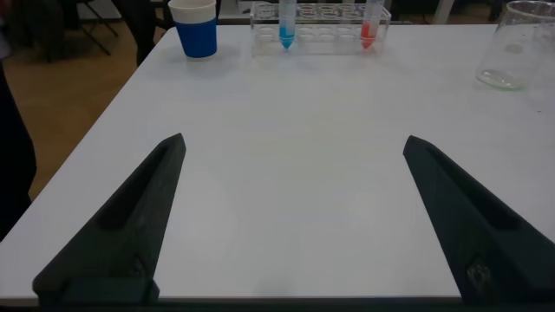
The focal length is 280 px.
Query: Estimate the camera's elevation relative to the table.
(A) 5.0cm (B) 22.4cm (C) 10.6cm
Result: B
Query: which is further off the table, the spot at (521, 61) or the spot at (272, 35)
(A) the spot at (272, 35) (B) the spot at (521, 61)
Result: B
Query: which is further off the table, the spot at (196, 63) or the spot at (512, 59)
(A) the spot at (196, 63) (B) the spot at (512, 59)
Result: B
